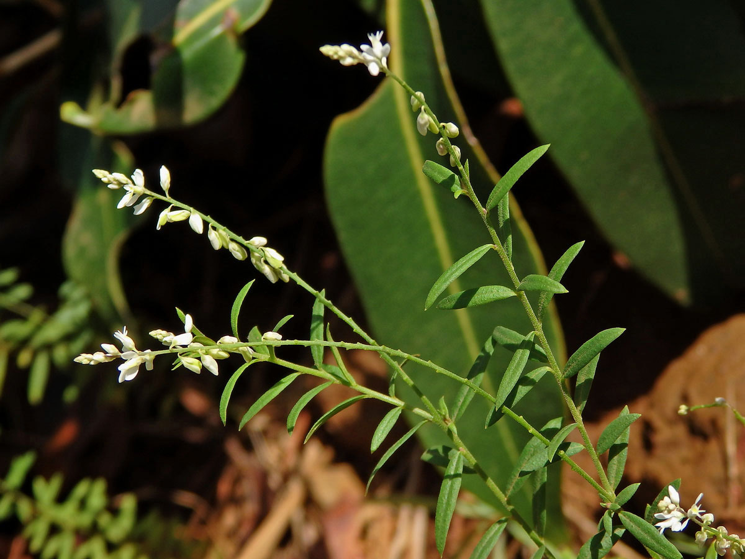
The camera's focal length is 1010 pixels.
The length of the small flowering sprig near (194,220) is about 38 mm.
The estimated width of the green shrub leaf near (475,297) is 3 mm.
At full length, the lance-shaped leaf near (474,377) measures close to 17 mm.
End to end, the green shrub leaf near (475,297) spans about 13 mm.
